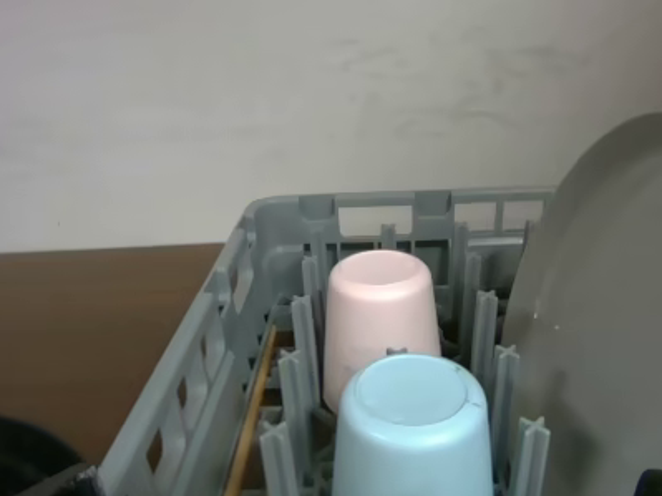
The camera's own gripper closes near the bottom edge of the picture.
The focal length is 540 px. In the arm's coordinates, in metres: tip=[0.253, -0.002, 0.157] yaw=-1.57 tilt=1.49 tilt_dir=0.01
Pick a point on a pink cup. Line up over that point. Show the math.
Pink cup: pixel (382, 317)
Where the gripper would land: below the image
Offset right in the image ≈ 0.006 m
Offset up in the image ≈ 0.177 m
Image right, in the arm's axes = (cos(yaw), sin(yaw)) = (cos(-1.57), sin(-1.57)) = (0.001, -1.000)
Image up, in the arm's axes = (-sin(yaw), cos(yaw)) = (1.000, 0.001)
Move = offset right · image right + offset up · image up = 0.006 · (0.001, -1.000) + 0.177 · (1.000, 0.001) = (0.177, -0.006) m
Goal = tip + move = (0.253, -0.002) + (0.177, -0.006) = (0.430, -0.008) m
Length of the move = √(0.177² + (-0.006)²) = 0.177 m
Lined up already (within 0.02 m)? 0.177 ≥ 0.02, so no
